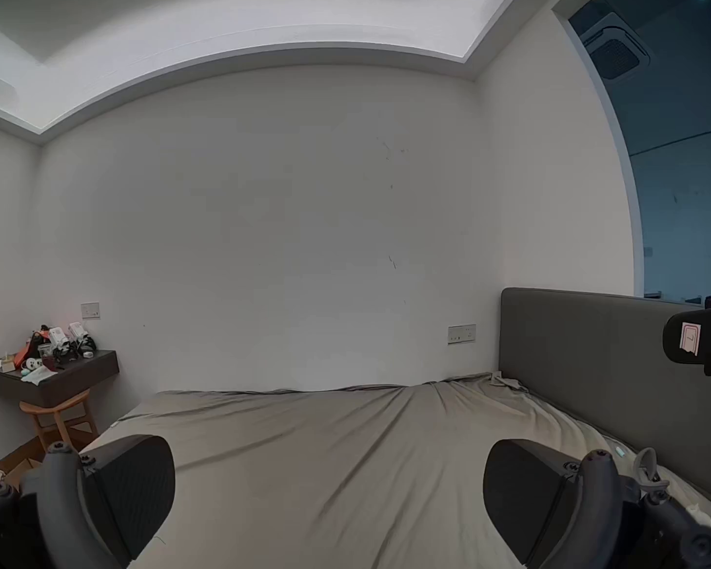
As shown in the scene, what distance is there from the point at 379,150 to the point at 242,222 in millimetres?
797

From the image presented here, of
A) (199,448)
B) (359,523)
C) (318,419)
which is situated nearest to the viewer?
(359,523)

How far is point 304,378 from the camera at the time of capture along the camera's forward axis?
134.2 centimetres

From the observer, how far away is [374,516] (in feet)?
1.696

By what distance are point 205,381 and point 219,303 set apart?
0.440 m

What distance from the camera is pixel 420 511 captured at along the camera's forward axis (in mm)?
525

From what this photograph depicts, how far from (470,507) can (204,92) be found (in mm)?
2190

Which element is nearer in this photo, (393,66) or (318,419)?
(318,419)

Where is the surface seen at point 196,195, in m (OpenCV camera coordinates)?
(-0.811, -0.479, 1.240)

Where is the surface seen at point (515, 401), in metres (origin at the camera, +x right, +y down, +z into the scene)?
(0.755, 0.522, 1.076)

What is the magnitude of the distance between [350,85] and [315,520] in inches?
75.33

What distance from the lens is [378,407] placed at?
1152mm

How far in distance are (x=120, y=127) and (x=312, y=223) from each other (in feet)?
4.784

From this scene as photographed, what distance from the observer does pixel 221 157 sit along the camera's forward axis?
125.3 cm

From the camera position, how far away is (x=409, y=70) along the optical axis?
4.541 feet

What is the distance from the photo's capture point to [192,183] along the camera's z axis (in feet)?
4.051

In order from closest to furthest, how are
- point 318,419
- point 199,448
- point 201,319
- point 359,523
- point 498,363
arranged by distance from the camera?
point 359,523, point 199,448, point 318,419, point 201,319, point 498,363

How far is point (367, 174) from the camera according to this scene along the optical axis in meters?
1.357

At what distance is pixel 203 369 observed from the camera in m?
1.266

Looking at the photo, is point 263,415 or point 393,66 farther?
point 393,66

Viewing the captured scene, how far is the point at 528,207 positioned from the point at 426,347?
917 millimetres

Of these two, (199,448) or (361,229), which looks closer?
(199,448)

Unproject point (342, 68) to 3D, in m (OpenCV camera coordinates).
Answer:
(-0.047, -1.287, 1.331)
